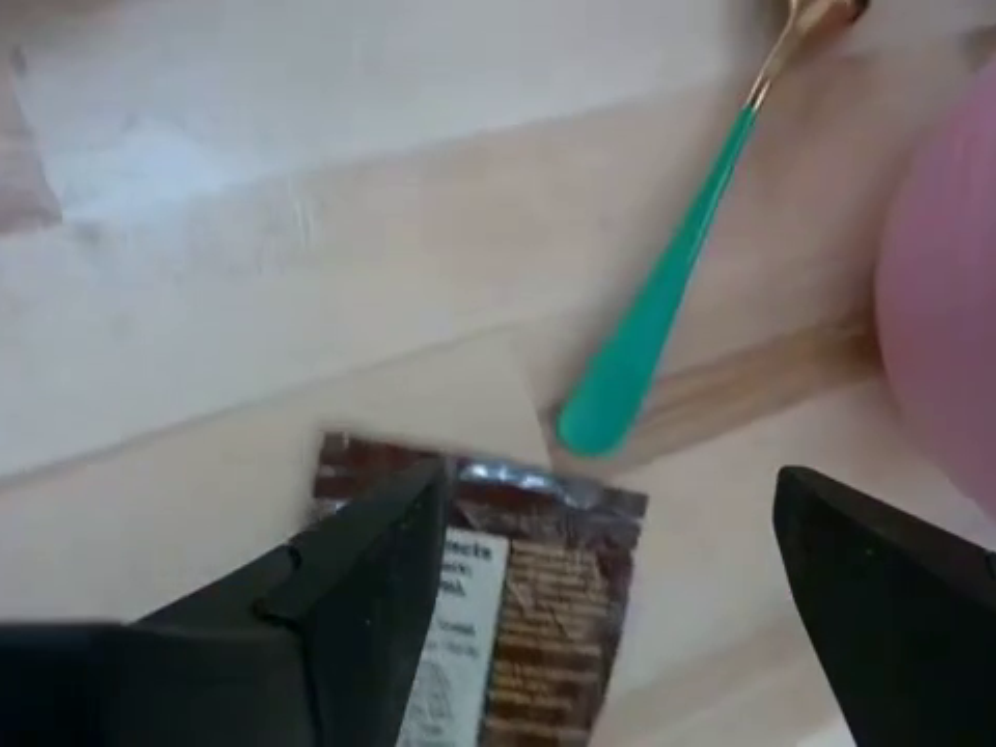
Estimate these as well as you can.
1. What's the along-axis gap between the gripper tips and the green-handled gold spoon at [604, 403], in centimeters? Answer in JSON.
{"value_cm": 5.4}
